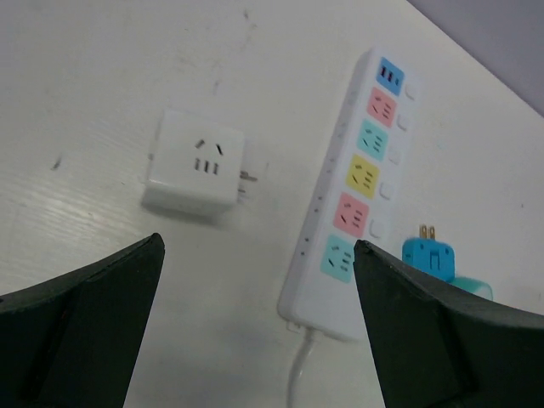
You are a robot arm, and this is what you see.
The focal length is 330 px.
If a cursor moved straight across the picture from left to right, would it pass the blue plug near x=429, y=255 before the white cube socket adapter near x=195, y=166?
No.
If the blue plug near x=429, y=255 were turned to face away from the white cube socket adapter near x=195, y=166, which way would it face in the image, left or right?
Right.
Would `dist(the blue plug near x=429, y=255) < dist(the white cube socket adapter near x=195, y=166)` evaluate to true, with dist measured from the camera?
No.
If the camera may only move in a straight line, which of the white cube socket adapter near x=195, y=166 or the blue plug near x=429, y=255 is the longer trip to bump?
The blue plug.
